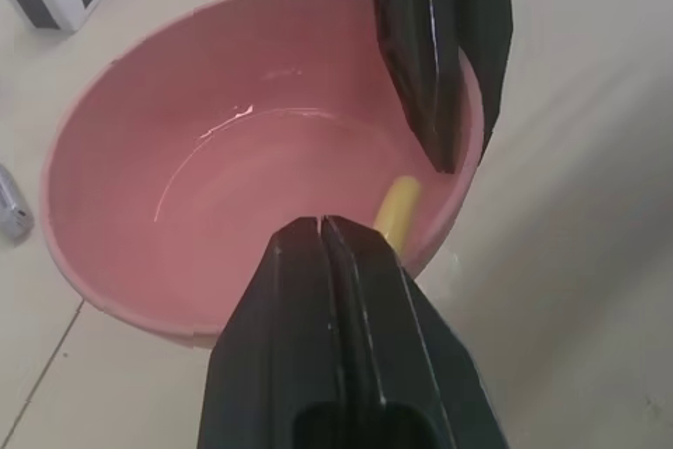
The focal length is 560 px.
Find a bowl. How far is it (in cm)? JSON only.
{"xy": [253, 115], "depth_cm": 21.2}
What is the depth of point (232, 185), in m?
0.197
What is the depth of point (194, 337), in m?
0.120
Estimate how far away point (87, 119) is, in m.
0.183
